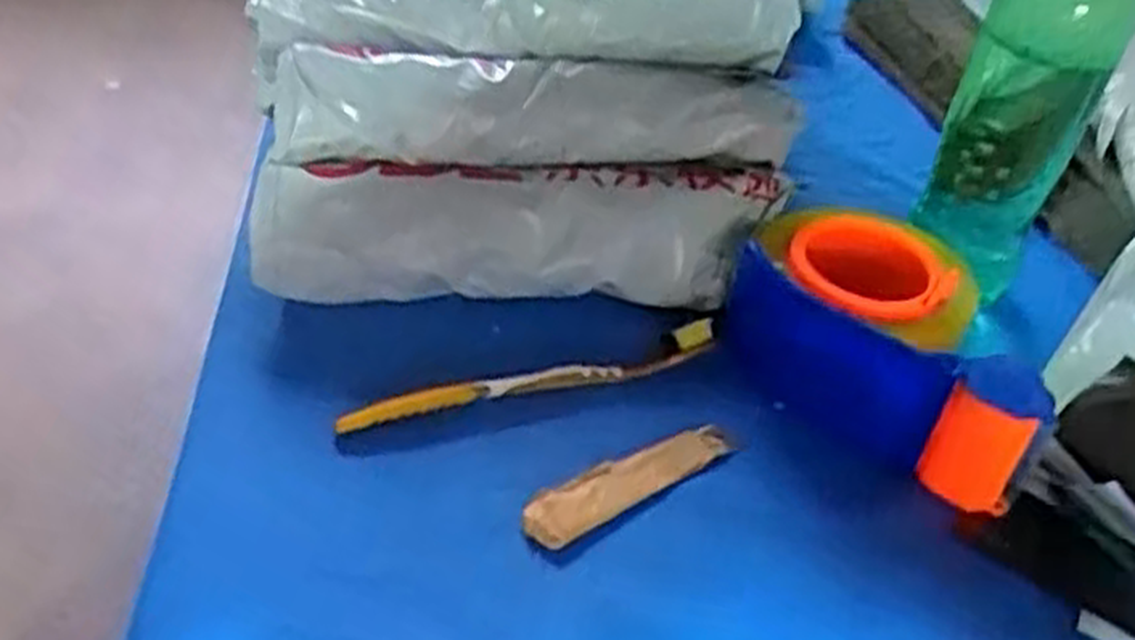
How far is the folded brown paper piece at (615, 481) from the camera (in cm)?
44.7
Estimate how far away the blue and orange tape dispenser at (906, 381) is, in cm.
49.5
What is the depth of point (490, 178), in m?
0.503
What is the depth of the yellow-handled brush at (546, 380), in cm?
47.9
